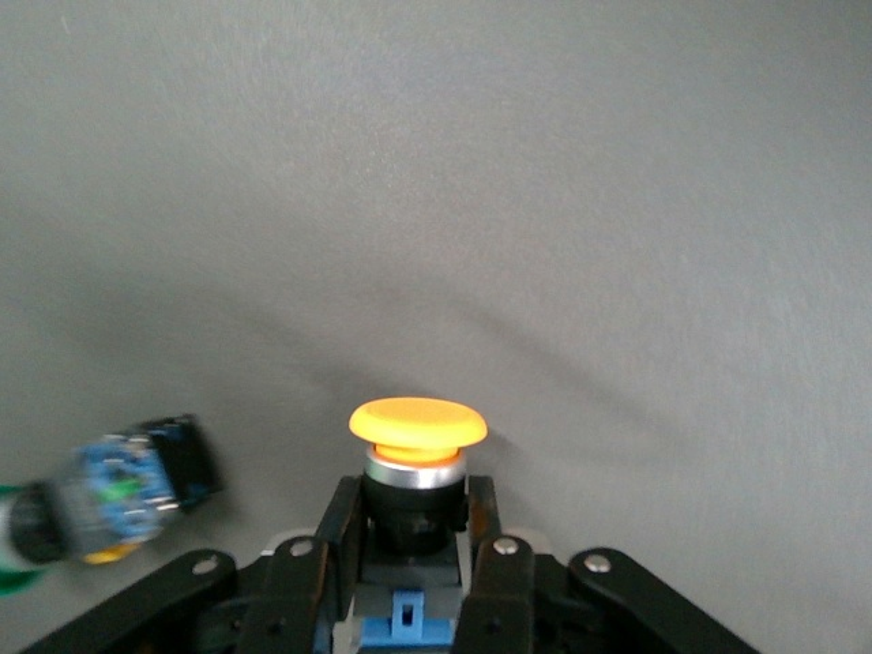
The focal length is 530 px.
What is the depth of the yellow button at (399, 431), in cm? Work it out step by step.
True span: about 3.8 cm
Opposite edges: (352, 431), (487, 431)
Span in the image = 487 - 352 = 135 px
Distance = focal length * true span / span in the image = 530 * 3.8 / 135 = 14.9 cm
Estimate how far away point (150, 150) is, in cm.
19.9
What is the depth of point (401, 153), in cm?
18.9
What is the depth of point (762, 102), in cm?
17.6
